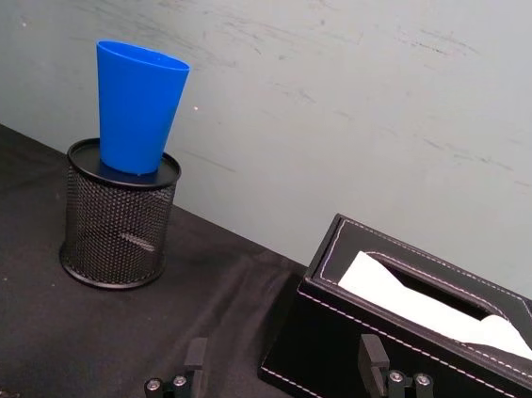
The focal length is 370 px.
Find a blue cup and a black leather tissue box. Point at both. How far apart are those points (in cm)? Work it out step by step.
Blue cup: pixel (141, 80), depth ≈ 23.6 cm
Black leather tissue box: pixel (495, 395), depth ≈ 21.0 cm
Offset in the image plane ≈ 28.4 cm
Depth offset = 23.6 - 21.0 = 2.6 cm
Distance = √(offset in the image plane² + depth offset²) = √(28.4² + 2.6²) = 28.5 cm
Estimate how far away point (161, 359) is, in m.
0.259
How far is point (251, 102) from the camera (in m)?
0.674
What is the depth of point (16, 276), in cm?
28.1
